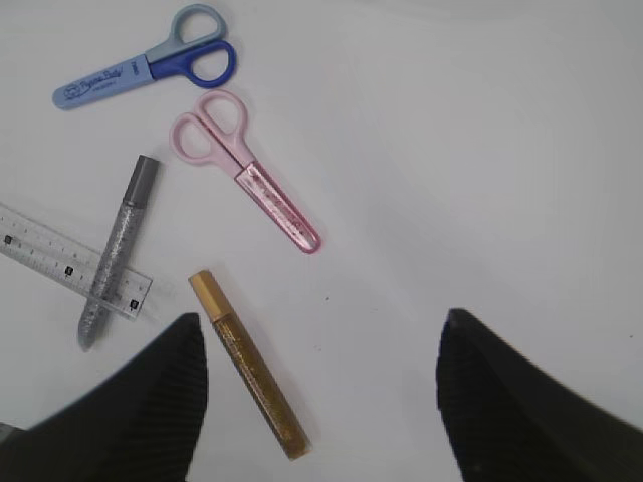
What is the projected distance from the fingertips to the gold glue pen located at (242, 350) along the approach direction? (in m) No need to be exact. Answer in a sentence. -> The forward distance from the fingertips along the tool axis to the gold glue pen located at (242, 350) is 0.15 m.
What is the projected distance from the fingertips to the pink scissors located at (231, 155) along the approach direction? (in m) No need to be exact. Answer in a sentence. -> The forward distance from the fingertips along the tool axis to the pink scissors located at (231, 155) is 0.21 m.
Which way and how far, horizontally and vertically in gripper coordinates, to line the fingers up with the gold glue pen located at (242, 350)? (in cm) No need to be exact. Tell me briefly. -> Go 4 cm left and 13 cm down.
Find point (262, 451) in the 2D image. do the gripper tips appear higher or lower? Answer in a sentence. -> The gripper tips are higher in the 2D image.
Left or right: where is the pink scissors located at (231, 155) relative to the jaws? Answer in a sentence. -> Horizontally, the pink scissors located at (231, 155) is offset from the gripper to the left.
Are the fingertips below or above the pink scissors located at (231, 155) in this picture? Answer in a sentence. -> In the picture, the fingertips are below the pink scissors located at (231, 155).
